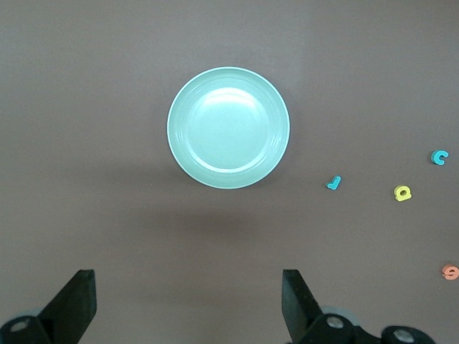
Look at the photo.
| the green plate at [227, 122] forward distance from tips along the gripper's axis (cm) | 37.4 |
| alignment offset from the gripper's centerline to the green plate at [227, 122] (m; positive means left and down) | [-0.040, -0.087] |
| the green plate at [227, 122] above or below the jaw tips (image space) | above |
